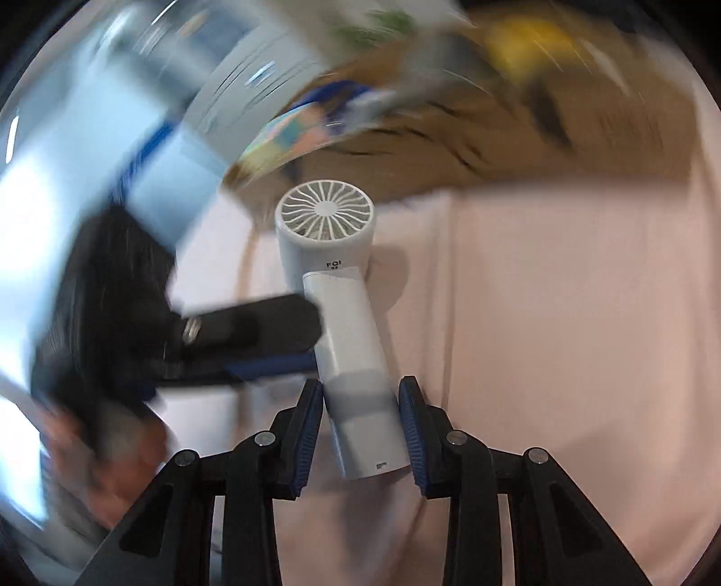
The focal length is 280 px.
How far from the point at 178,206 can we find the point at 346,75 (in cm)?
133.5

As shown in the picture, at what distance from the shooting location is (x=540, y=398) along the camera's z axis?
5.09 inches

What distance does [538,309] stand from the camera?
0.482 feet

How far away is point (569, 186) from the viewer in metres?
0.150

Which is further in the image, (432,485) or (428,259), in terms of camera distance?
(428,259)

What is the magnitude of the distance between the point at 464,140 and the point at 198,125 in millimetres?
1412

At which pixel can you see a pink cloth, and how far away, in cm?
(563,338), 13.1 cm

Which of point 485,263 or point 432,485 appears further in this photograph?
point 485,263

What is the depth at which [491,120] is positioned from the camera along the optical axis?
0.461 feet

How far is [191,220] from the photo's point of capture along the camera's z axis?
1.342m

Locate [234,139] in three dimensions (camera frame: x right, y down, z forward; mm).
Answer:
(-597, -815, 1027)

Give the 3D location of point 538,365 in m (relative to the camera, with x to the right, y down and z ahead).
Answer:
(0.105, 0.031, 0.137)

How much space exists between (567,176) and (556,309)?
11.4 cm

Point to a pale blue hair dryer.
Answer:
(338, 289)

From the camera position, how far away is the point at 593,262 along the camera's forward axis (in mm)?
128

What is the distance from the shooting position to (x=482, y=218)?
190mm

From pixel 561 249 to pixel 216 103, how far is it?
1323mm

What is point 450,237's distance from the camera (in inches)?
7.98

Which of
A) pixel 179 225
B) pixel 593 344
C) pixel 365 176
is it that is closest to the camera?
pixel 593 344
